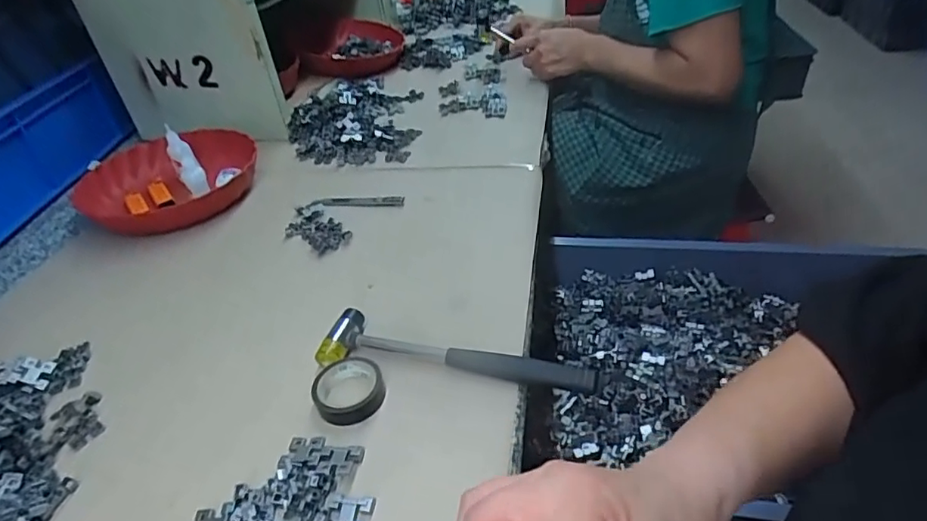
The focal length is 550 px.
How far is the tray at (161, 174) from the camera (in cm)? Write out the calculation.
Edge pixels: (72, 203), (257, 159)
Real size across the view ≈ 28.7 cm
Size in the image = √((257 - 72)² + (203 - 159)²) = 190 px
Distance = focal length · real size / size in the image = 550 · 28.7 / 190 = 83.1 cm
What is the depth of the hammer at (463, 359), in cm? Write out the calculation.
Edge pixels: (320, 345), (598, 373)
Real size across the view ≈ 25.2 cm
Size in the image = √((598 - 320)² + (373 - 345)²) = 279 px
Distance = focal length · real size / size in the image = 550 · 25.2 / 279 = 49.7 cm
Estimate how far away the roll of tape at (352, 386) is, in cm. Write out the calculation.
Edge pixels: (310, 391), (386, 391)
Real size across the view ≈ 6.6 cm
Size in the image = 386 - 310 = 76 px
Distance = focal length · real size / size in the image = 550 · 6.6 / 76 = 47.8 cm
